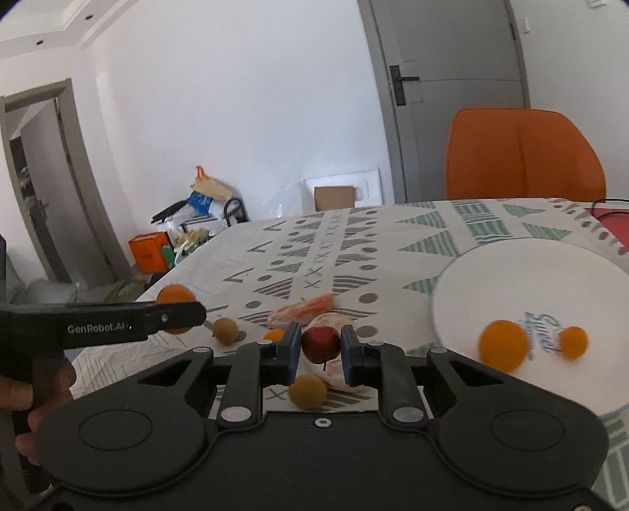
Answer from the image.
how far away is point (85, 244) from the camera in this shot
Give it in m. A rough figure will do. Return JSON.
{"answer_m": 2.19}

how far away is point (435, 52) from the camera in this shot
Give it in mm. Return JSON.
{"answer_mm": 1193}

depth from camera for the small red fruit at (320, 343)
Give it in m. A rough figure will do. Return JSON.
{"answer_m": 0.12}

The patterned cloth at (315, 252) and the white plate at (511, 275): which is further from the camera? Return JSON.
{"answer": "patterned cloth"}

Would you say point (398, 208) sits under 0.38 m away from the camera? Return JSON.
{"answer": false}

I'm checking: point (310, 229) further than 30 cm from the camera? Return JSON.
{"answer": true}

